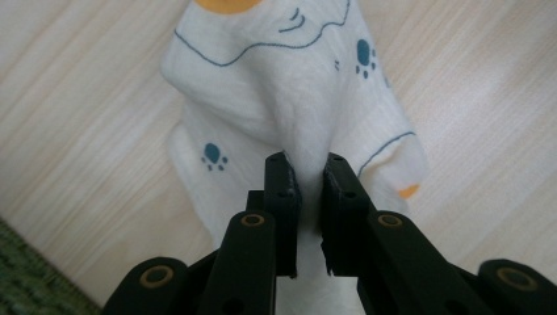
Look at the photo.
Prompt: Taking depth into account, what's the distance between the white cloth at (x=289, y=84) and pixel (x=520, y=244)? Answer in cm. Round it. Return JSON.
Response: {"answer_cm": 17}

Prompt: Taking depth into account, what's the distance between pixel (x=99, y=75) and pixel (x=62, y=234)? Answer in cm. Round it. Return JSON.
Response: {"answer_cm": 10}

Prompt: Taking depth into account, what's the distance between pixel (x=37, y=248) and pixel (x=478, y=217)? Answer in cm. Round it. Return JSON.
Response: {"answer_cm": 26}

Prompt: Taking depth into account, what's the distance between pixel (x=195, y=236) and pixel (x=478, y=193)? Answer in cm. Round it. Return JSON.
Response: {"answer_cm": 16}

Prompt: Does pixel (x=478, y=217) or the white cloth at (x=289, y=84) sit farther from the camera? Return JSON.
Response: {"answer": "pixel (x=478, y=217)"}

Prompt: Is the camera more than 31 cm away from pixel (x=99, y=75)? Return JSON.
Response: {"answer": false}

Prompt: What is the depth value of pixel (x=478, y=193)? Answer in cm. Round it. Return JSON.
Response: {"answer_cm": 16}

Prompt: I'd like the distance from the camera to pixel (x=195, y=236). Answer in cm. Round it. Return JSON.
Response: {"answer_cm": 17}

